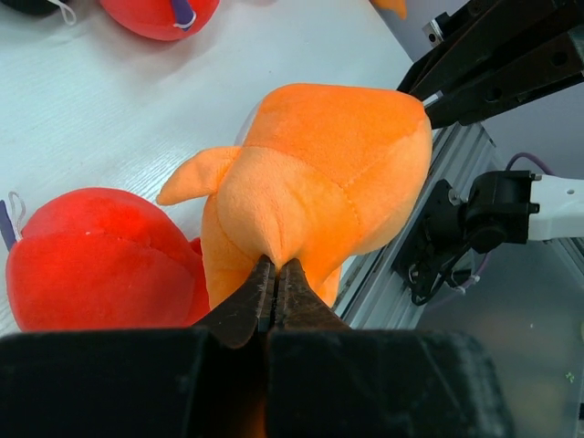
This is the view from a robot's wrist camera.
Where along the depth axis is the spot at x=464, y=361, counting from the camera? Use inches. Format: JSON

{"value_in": 1.3}

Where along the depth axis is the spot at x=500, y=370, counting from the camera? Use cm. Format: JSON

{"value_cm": 54.8}

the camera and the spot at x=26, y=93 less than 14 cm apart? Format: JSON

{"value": false}

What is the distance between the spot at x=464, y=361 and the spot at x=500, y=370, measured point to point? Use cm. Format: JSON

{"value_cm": 63.6}

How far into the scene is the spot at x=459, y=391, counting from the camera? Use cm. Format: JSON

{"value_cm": 3.1}

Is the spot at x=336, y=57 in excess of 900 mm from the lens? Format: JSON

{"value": false}

